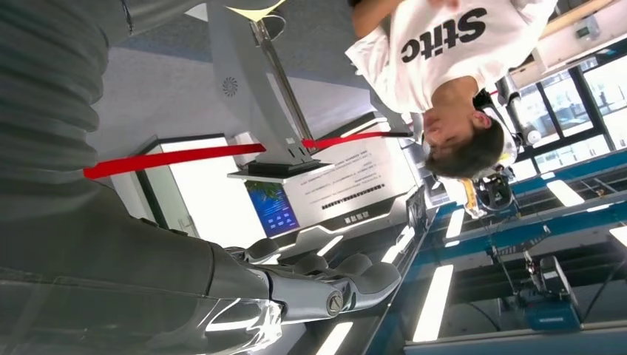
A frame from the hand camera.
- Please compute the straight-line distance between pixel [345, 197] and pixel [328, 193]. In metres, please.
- ~0.488 metres.
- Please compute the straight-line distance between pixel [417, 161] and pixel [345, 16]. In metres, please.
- ~6.543 metres.
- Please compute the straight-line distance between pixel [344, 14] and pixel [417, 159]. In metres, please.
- ~6.565 metres.
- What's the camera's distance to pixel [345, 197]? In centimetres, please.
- ~911.7 centimetres.
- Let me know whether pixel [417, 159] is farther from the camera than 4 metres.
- Yes.
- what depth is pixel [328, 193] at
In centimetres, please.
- ~922.1 centimetres.
